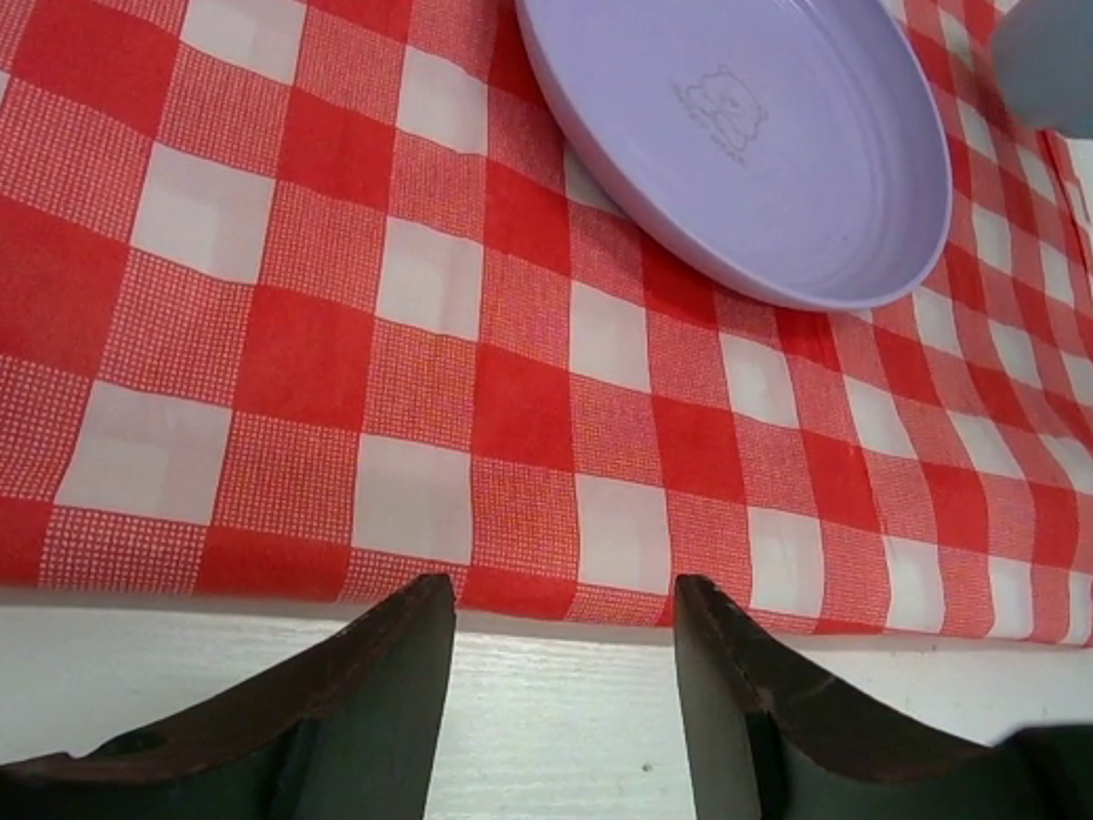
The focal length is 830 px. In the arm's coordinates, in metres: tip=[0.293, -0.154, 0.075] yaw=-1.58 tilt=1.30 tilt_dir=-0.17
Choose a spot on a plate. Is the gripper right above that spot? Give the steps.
Plate: pixel (749, 135)
Spot straight below the gripper: (466, 645)
Gap right in the picture ≈ 0.102 m
Gap up in the picture ≈ 0.209 m
Picture right, in the arm's axes = (cos(yaw), sin(yaw)) = (cos(-1.58), sin(-1.58)) = (-0.009, -1.000)
Picture up, in the arm's axes = (-sin(yaw), cos(yaw)) = (1.000, -0.009)
Move = gap right * picture right + gap up * picture up = 0.102 * (-0.009, -1.000) + 0.209 * (1.000, -0.009) = (0.208, -0.104) m
Goal = tip + move = (0.293, -0.154) + (0.208, -0.104) = (0.501, -0.258) m
Length of the move = sqrt(0.208^2 + (-0.104)^2) = 0.233 m
Lined up (within 0.02 m)? 0.233 >= 0.02, so no
